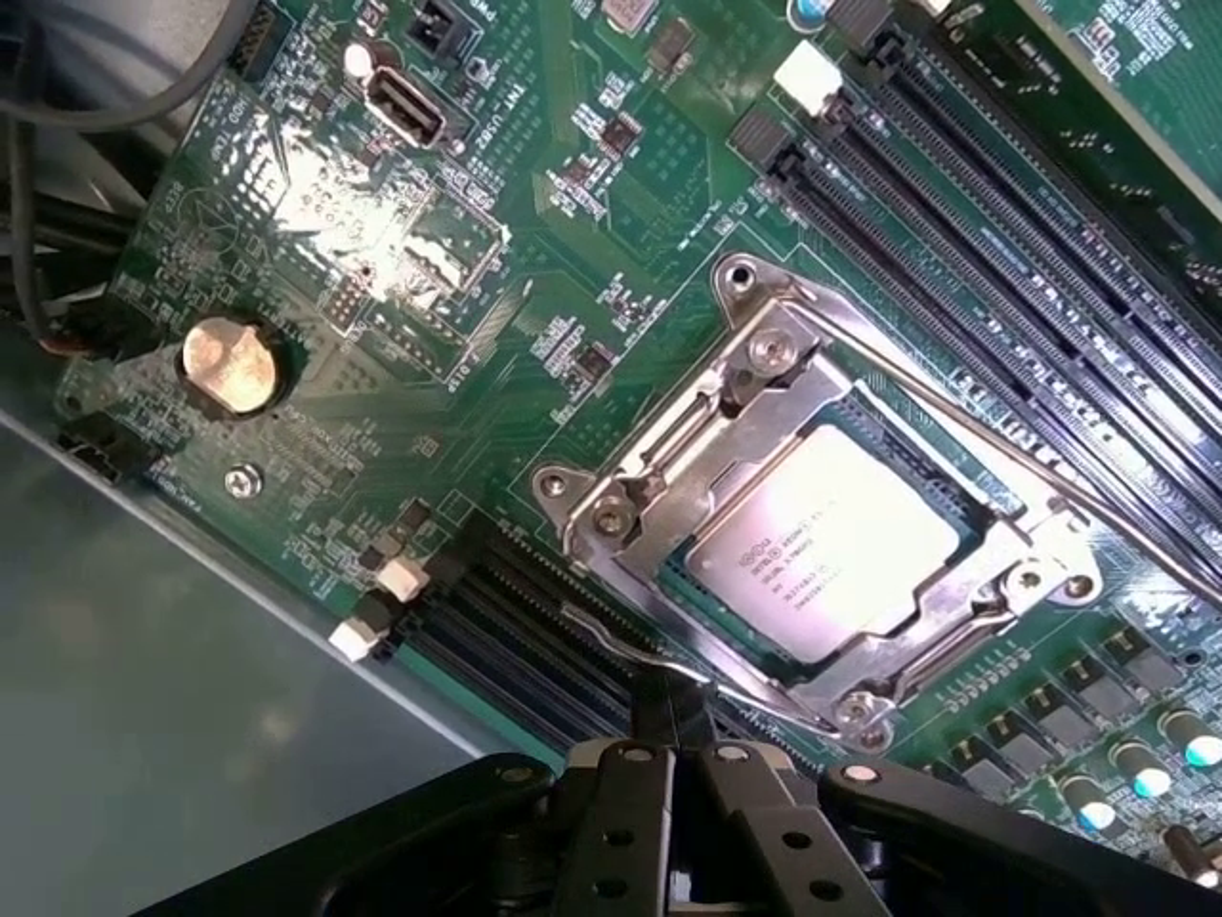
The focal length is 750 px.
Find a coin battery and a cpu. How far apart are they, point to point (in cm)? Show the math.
Coin battery: pixel (231, 362), depth: about 15.2 cm
Cpu: pixel (837, 543), depth: about 14.9 cm
Gap across the image: about 12.7 cm
Depth gap = 15.2 - 14.9 = 0.3 cm
Straight-line distance = sqrt(gap across the image^2 + depth gap^2) = sqrt(12.7^2 + 0.3^2) = 12.7 cm
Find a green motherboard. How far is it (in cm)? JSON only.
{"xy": [380, 213], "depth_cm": 14.2}
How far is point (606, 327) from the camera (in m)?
0.15
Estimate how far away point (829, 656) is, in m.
0.16
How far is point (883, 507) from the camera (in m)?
0.14
